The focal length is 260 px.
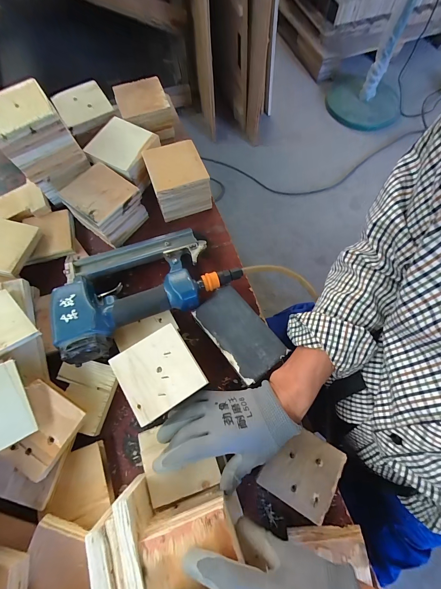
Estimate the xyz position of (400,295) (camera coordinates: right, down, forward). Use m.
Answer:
(0.173, 0.001, 0.255)

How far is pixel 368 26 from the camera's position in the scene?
1.55 meters

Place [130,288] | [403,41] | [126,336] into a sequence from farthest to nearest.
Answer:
[403,41]
[130,288]
[126,336]

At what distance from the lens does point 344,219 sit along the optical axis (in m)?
1.26

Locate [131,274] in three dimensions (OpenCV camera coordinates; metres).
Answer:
(-0.152, -0.035, 0.450)

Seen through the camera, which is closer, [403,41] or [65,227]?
[65,227]

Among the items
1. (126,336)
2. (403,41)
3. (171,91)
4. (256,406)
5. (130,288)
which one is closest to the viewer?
(256,406)

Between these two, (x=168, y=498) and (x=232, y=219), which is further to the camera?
(x=232, y=219)

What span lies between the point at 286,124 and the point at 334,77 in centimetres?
51.5

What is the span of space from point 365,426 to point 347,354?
0.13 meters

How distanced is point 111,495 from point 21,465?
0.11m

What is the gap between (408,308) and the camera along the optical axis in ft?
0.83

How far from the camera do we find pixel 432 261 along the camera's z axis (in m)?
0.22

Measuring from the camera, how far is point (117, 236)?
0.44m

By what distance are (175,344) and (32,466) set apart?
0.713 ft

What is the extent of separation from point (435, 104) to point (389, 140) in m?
0.32

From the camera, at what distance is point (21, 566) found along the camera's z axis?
0.954 feet

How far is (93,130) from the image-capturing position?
471mm

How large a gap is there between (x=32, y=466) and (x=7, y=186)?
0.48m

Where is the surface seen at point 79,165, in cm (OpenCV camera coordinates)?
(-22.8, -20.7, 42.7)

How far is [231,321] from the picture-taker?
0.39 metres

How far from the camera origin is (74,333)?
33.1 centimetres

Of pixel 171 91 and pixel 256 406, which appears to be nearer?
pixel 256 406
